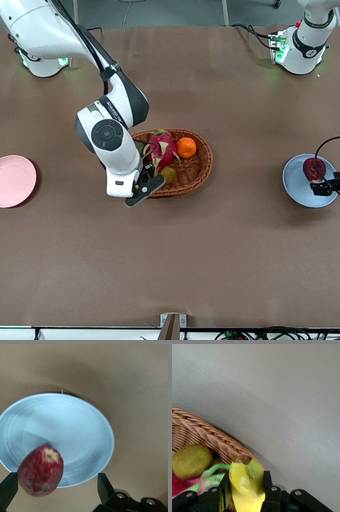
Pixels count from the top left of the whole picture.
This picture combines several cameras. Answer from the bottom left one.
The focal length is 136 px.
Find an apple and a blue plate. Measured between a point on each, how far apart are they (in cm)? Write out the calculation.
Apple: at (41, 470), depth ≈ 19.3 cm
Blue plate: at (93, 431), depth ≈ 23.8 cm
Difference across the image ≈ 10.0 cm
Depth difference = 23.8 - 19.3 = 4.5 cm
Distance = √(difference across the image² + depth difference²) = √(10.0² + 4.5²) = 11.0 cm
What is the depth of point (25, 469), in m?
0.200
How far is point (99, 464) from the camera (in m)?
0.258
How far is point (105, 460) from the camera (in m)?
0.248
